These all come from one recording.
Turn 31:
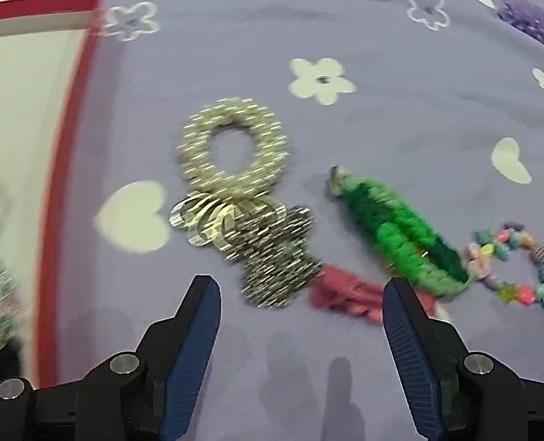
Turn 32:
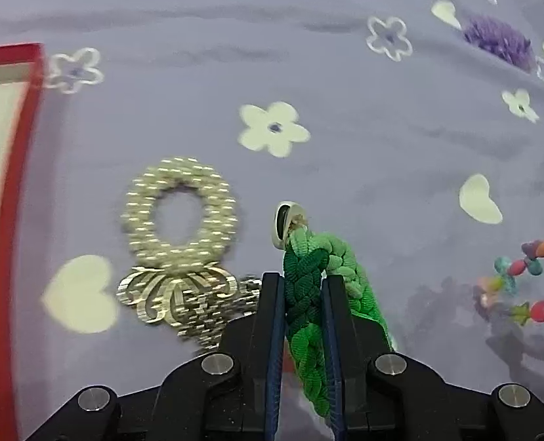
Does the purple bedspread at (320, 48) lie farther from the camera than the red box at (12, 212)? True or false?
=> True
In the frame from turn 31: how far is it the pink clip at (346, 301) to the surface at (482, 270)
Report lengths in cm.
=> 8.4
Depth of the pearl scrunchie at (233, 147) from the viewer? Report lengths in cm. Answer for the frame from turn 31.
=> 21.3
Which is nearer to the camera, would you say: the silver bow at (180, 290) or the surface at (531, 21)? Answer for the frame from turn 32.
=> silver bow at (180, 290)
